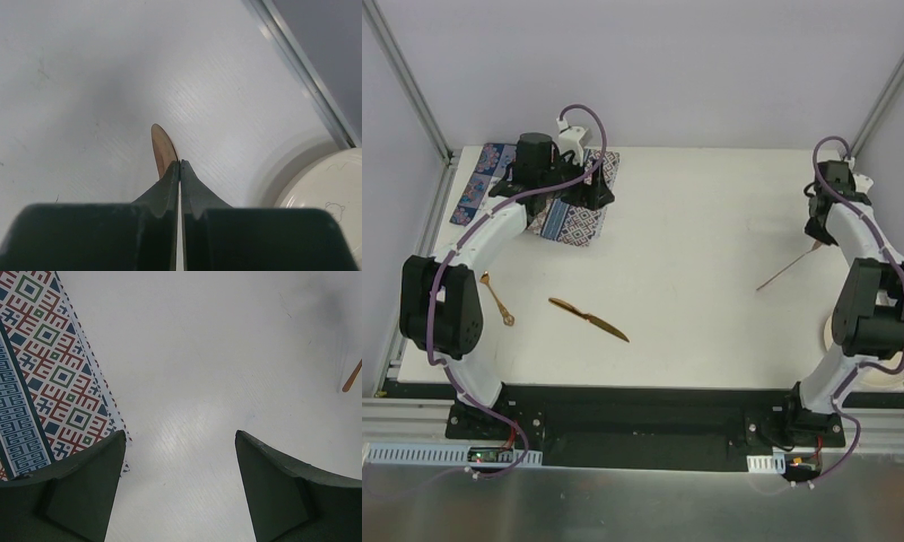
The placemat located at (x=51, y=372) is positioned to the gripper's left.
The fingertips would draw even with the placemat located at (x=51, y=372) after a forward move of 14 cm.
